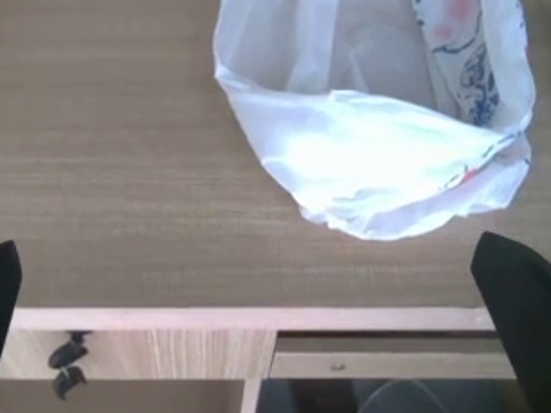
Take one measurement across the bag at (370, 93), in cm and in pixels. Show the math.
Real size: about 19.5 cm
Edges: (227, 93), (533, 93)
Apparent size = 533 - 227 = 306 px
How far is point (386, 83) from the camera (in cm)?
48.1
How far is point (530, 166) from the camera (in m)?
0.444
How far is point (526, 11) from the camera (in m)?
0.554
